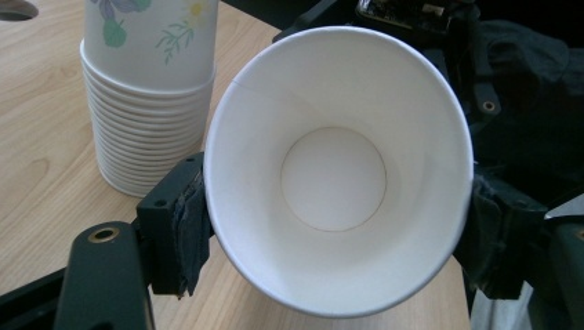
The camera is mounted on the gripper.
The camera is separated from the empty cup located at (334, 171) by 13.0 centimeters.
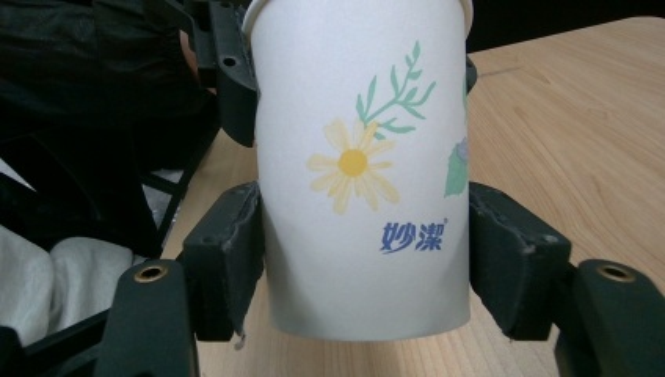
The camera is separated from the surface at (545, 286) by 6.8 centimeters.
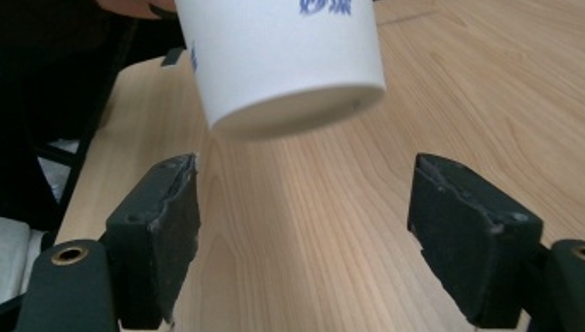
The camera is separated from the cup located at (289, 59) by 8.9 centimeters.
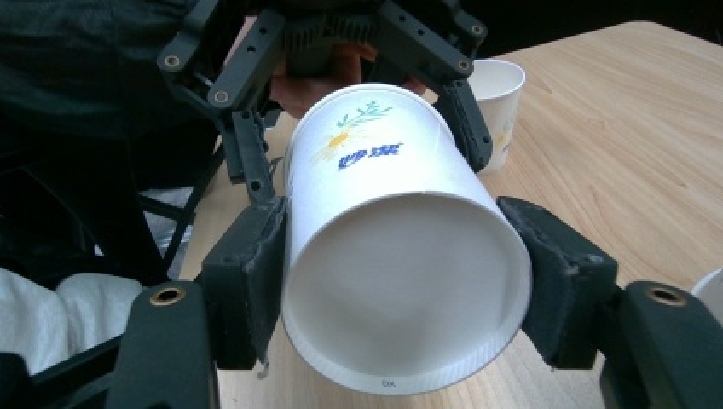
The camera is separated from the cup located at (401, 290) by 7.9 centimeters.
